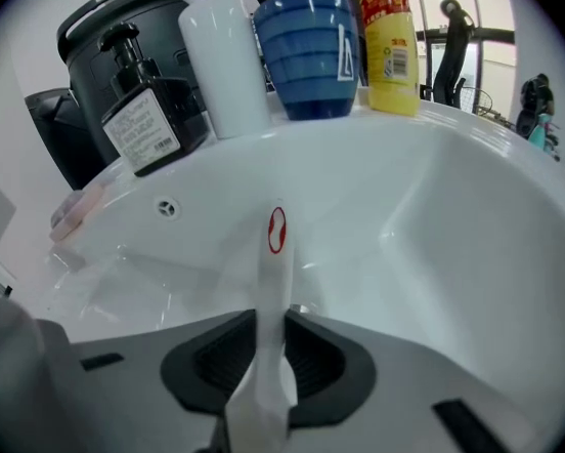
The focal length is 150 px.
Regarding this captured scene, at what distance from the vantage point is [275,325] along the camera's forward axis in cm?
9.7

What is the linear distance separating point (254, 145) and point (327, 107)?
67 millimetres

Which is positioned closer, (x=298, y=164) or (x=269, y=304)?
(x=269, y=304)

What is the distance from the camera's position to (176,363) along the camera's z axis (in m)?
0.037

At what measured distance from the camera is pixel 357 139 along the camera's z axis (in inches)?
5.05

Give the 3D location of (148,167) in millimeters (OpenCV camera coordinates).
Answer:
(-124, -58, 113)

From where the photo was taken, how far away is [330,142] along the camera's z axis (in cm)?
12.9

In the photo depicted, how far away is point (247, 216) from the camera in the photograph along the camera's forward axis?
16.1 centimetres

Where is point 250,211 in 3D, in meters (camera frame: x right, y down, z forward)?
(-0.033, -0.016, 0.158)

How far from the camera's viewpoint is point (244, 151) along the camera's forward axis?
123 mm

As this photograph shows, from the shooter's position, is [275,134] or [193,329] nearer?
[193,329]

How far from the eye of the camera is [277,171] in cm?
13.8

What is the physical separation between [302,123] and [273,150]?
0.033 meters

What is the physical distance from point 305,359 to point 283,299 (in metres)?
0.042

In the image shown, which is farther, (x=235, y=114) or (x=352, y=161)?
(x=352, y=161)

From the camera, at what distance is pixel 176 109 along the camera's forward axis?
9.7 centimetres

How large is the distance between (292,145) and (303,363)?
162mm

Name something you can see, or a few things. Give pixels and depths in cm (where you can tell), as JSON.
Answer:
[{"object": "squeegee", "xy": [273, 275], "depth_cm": 10.9}, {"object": "blue cup", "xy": [306, 49]}]
